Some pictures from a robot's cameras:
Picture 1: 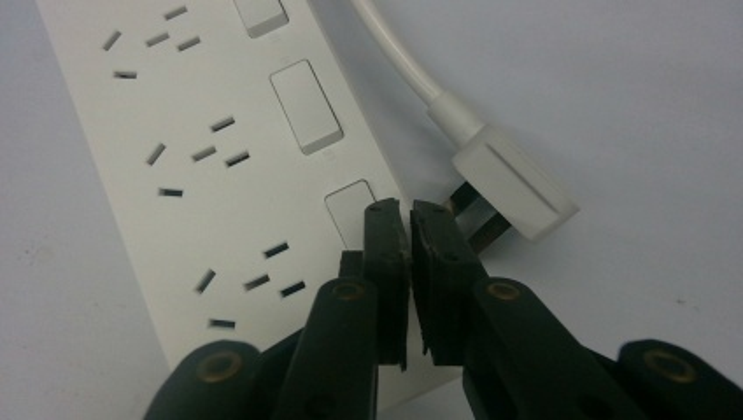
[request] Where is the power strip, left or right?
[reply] left
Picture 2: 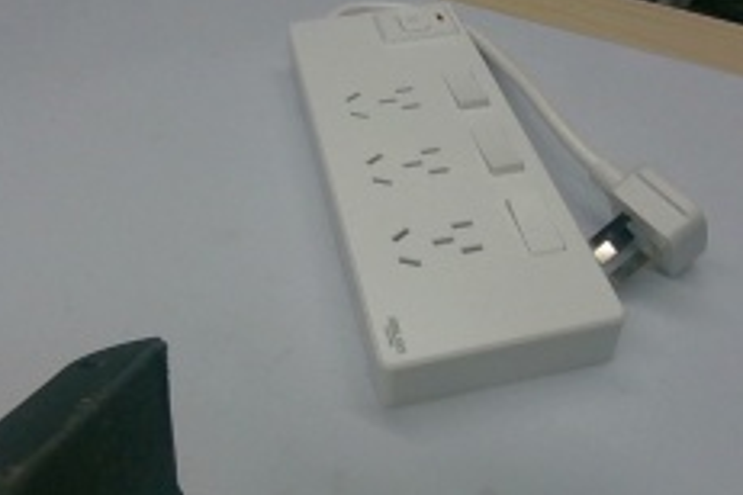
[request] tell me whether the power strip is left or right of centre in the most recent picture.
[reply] right
